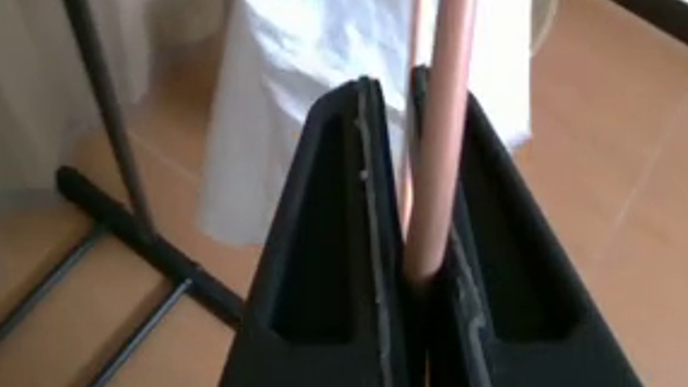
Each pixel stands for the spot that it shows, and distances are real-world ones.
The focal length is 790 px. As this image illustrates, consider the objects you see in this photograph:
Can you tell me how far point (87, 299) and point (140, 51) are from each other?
40.3 cm

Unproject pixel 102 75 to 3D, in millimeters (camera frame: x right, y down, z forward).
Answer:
(-244, -119, 785)

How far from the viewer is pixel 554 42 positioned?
1521mm

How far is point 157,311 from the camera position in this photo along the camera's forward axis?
1.205 m

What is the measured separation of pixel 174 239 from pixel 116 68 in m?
0.286

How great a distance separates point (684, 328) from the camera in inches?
50.82

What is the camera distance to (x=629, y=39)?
1544 millimetres

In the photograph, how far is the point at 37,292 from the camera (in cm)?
120.0

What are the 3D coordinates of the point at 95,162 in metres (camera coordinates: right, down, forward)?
(-0.415, -0.054, 1.307)

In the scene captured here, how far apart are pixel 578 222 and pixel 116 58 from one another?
2.642ft

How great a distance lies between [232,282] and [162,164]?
242mm

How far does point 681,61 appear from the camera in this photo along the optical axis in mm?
1533

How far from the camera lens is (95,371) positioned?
1.168 metres

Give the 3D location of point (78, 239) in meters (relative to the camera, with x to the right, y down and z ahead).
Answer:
(-0.421, 0.070, 1.248)

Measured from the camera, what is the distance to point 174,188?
4.288 feet

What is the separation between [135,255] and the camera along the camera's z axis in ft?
4.112
